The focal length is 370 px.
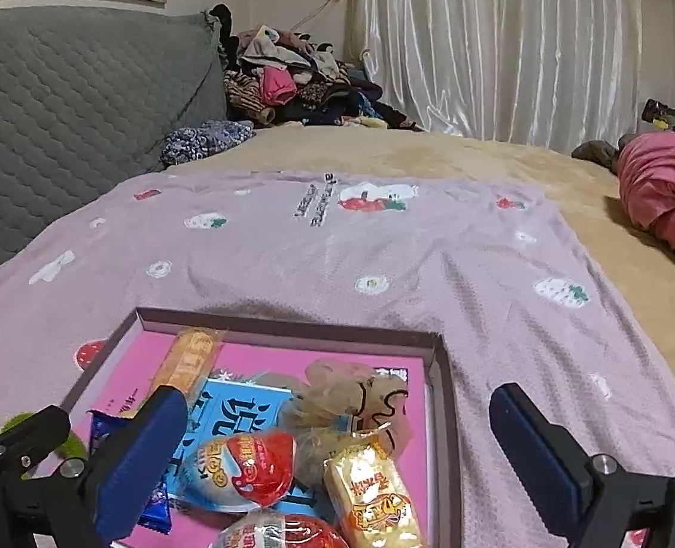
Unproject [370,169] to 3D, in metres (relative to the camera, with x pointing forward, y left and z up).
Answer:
(0.861, -0.080, 0.253)

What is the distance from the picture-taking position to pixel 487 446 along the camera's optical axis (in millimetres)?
233

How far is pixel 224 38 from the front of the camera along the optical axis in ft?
4.973

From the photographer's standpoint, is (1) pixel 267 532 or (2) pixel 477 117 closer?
(1) pixel 267 532

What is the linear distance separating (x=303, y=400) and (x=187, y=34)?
1514mm

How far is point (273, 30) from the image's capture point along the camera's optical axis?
1615 mm

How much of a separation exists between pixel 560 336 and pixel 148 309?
42.1cm

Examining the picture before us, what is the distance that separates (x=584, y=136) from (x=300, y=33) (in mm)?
2145

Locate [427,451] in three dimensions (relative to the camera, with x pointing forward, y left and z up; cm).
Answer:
(23.4, -6.4, -12.6)

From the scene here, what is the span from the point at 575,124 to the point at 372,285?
2.609 meters

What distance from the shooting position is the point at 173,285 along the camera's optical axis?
16.08 inches

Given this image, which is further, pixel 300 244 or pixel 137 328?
pixel 300 244

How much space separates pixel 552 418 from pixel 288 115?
1.623 meters

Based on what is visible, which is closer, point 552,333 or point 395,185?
point 552,333

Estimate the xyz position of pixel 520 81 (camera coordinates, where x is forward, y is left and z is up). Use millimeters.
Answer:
(1985, -1210, 1290)

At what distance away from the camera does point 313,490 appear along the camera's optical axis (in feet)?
0.691

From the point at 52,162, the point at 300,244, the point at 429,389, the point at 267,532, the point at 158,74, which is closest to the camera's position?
the point at 267,532

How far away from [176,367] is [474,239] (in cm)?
41.5

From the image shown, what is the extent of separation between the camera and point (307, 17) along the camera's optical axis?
2042mm

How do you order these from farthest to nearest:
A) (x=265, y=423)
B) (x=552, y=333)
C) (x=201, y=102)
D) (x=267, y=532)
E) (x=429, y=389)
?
(x=201, y=102) > (x=552, y=333) > (x=429, y=389) > (x=265, y=423) > (x=267, y=532)

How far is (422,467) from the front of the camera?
0.223 meters

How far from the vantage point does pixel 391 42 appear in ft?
6.402

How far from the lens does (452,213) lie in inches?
23.04
